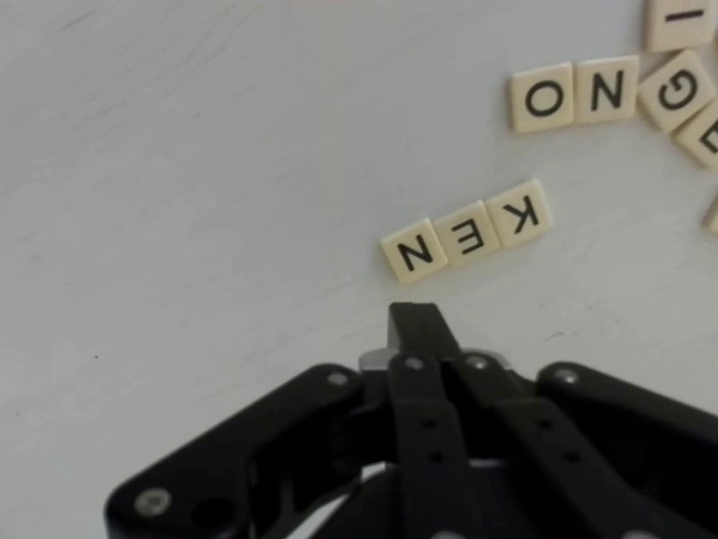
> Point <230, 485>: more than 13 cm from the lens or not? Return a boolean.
False
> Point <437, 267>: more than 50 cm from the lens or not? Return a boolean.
False
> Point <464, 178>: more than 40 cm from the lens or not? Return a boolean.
False
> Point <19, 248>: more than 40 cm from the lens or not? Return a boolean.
False
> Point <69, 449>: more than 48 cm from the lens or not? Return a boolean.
False
